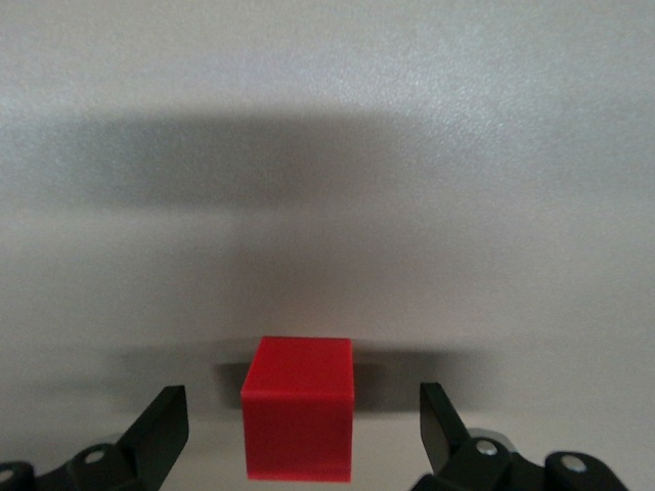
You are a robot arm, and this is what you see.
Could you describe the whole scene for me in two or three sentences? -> A red block sits on a plain, pale greyish surface, between two black gripper fingers that come in from the lower corners. Soft dark shadows stretch across the surface behind it, and the rest of the view is empty.
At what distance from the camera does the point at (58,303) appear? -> roughly 150 millimeters
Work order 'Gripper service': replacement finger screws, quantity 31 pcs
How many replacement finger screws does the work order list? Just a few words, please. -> 31 pcs
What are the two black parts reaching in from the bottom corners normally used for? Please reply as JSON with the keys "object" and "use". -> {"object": "gripper fingers", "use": "grasping and holding objects"}
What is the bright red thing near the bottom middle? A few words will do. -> A plain red block
